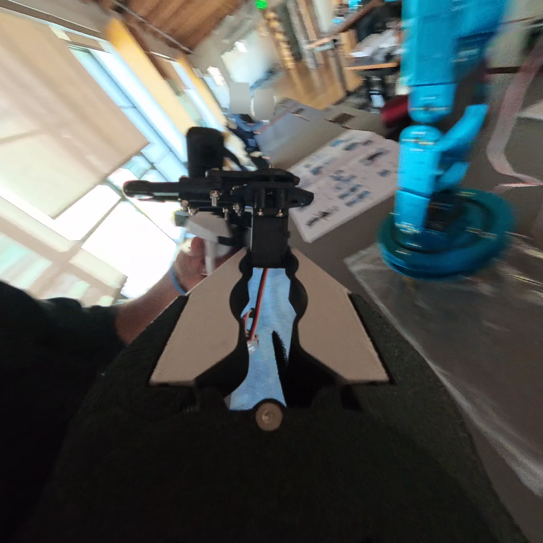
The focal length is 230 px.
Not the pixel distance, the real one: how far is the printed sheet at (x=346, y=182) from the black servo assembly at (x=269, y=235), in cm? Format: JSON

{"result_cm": 50.3}

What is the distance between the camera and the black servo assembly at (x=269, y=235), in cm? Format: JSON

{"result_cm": 12.3}

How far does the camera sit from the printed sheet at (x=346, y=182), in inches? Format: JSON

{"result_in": 21.6}

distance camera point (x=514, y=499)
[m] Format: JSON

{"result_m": 0.168}

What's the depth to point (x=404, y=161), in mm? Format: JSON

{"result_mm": 199}

